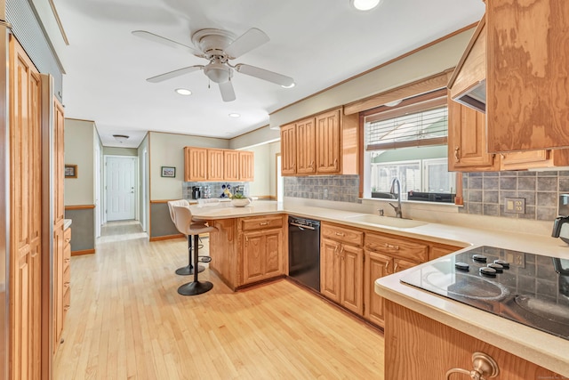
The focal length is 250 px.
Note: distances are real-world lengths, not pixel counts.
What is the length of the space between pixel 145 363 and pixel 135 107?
3477 millimetres

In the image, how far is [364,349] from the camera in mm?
1926

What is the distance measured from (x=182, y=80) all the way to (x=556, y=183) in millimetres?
3452

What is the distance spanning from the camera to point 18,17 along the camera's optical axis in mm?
1138

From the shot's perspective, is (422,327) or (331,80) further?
(331,80)

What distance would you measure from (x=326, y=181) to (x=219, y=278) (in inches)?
78.9

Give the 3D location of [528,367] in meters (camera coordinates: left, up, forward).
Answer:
(-0.61, -0.44, 0.63)

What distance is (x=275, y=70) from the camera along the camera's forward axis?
2.62 meters

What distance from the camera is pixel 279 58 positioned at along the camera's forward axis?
7.75 ft

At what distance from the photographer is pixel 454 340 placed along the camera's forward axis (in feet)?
2.50

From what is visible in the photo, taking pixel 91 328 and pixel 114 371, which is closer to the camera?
pixel 114 371

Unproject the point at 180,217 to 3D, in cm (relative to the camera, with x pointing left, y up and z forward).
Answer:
(120, -32, 287)

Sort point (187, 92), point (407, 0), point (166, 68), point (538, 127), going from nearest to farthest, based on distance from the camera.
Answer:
point (538, 127) < point (407, 0) < point (166, 68) < point (187, 92)

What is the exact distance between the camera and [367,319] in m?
2.22

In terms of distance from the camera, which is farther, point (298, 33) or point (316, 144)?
point (316, 144)

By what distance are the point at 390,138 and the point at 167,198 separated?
492 cm

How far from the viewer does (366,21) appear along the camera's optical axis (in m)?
1.82

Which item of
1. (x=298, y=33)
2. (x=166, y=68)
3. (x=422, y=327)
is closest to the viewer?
(x=422, y=327)

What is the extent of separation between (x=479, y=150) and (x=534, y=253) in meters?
0.76

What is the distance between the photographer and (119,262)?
403cm

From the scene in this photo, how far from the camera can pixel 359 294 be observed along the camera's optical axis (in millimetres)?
2283

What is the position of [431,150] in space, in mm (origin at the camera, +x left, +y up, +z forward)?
(-2497, 664, 4223)

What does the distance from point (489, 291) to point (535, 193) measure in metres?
1.46
